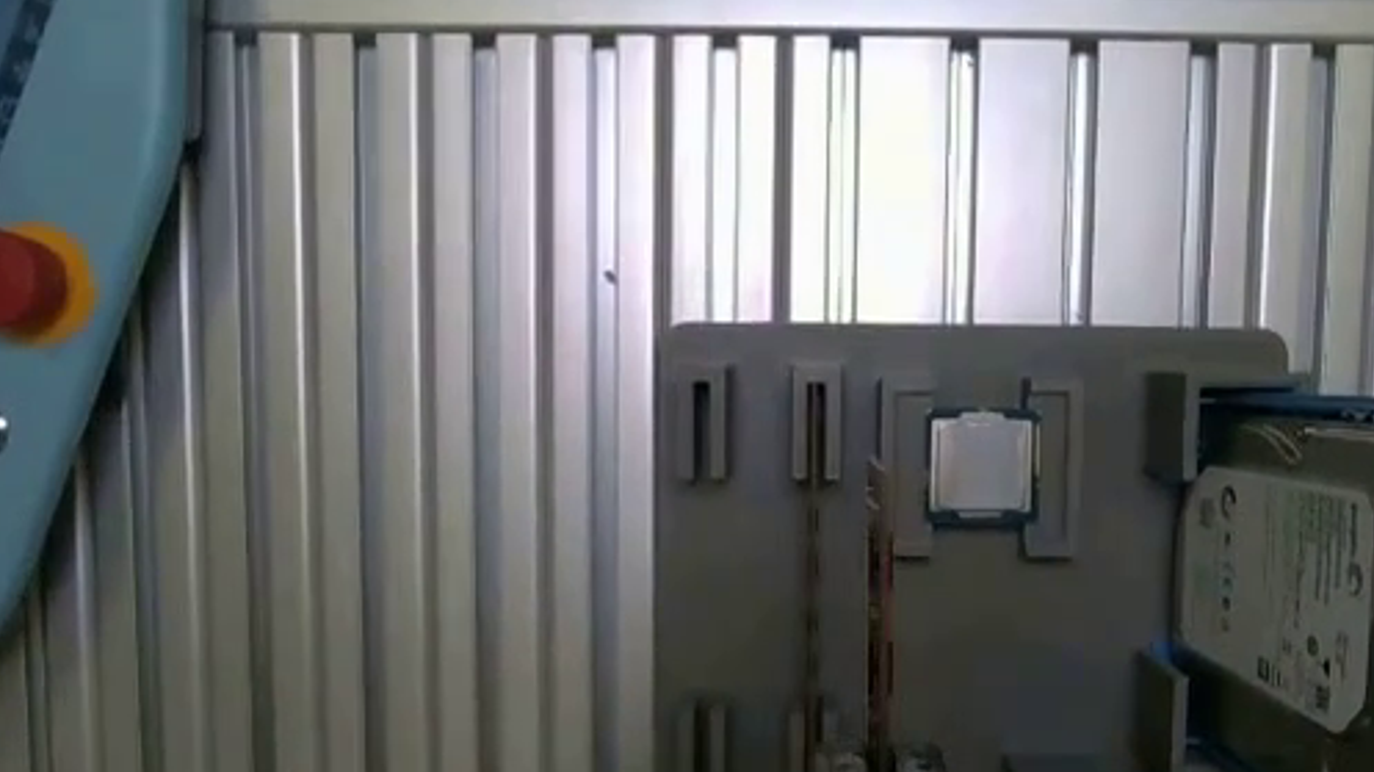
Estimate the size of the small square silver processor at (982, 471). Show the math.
Physical span ≈ 3.6 cm
Opposite edges: (982, 410), (982, 521)
Span in pixels = 521 − 410 = 111 px
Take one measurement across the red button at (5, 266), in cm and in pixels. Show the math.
Physical span ≈ 3.0 cm
Opposite edges: (5, 231), (5, 333)
Span in pixels = 333 − 231 = 102 px
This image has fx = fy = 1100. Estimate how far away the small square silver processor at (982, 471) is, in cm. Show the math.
Depth = focal length × physical span / span in pixels = 1100 × 3.6 / 111 = 35.7 cm
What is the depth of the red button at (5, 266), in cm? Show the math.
Depth = focal length × physical span / span in pixels = 1100 × 3.0 / 102 = 32.4 cm
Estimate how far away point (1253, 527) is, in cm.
30.0
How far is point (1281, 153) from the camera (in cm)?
35.9
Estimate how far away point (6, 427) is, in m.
0.338
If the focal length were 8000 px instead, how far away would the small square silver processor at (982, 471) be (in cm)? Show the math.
Depth = focal length × physical span / span in pixels = 8000 × 3.6 / 111 = 259.5 cm
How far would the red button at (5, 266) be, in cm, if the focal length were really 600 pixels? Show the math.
Depth = focal length × physical span / span in pixels = 600 × 3.0 / 102 = 17.6 cm
